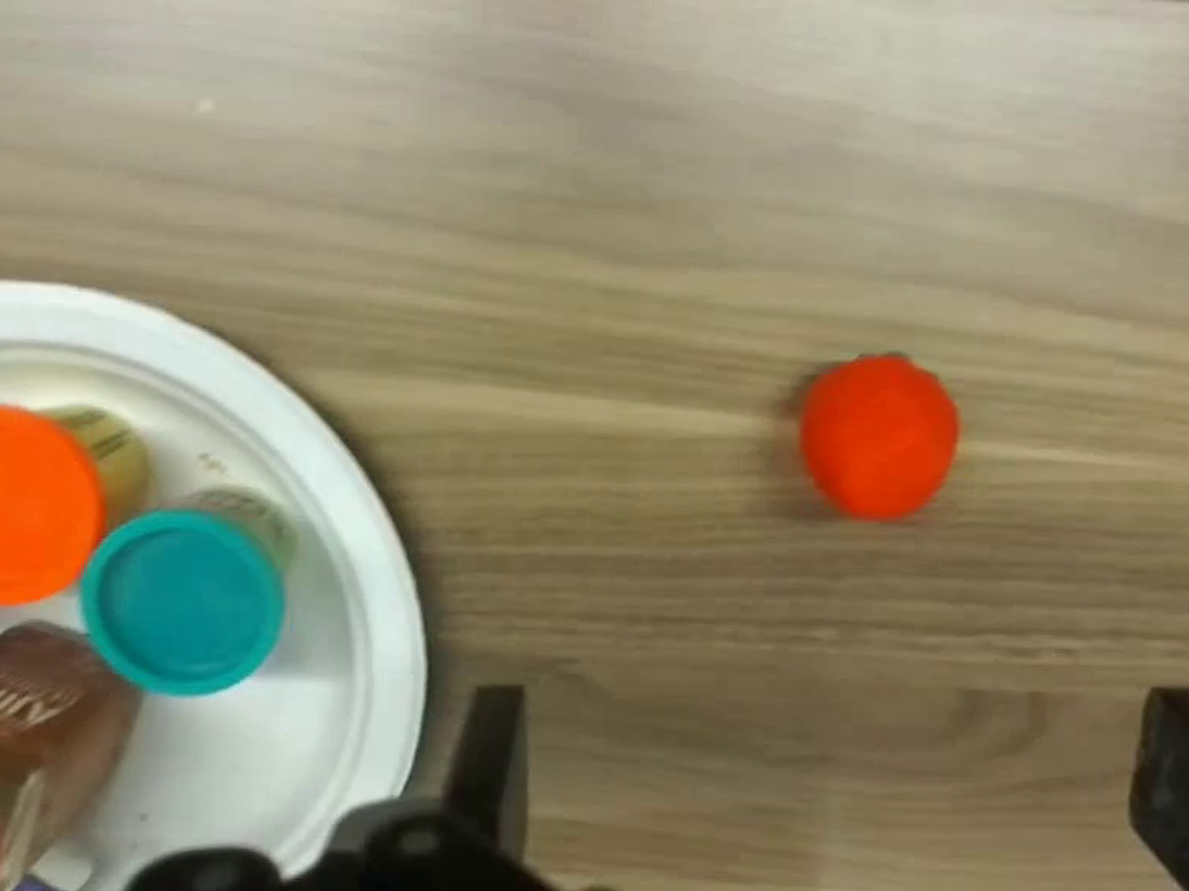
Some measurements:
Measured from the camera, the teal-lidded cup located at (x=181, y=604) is 11.8 inches away.
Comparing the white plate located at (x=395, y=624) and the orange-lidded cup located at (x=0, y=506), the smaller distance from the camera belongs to the orange-lidded cup.
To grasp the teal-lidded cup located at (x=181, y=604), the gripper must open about 2.0 inches.
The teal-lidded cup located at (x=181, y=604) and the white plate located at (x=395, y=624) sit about 2.5 inches from each other.
